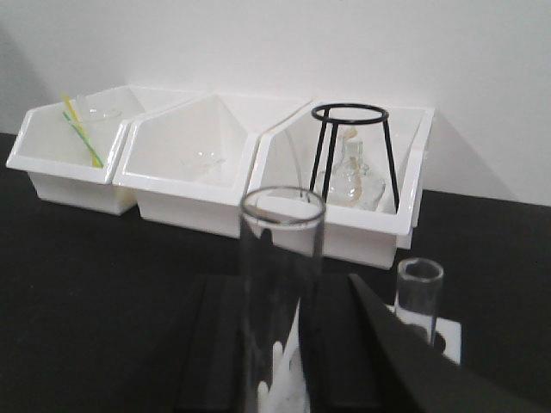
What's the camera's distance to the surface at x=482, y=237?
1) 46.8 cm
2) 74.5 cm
1) 46.8 cm
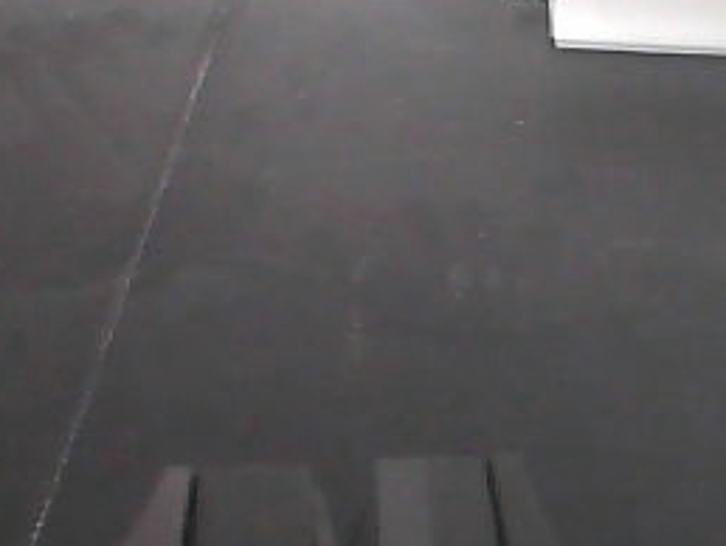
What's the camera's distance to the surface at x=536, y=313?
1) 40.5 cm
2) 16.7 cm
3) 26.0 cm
1) 40.5 cm
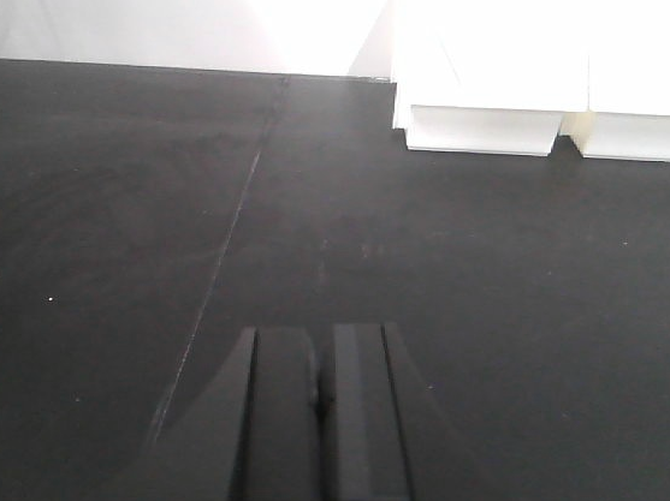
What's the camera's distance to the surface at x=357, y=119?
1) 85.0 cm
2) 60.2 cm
2) 60.2 cm
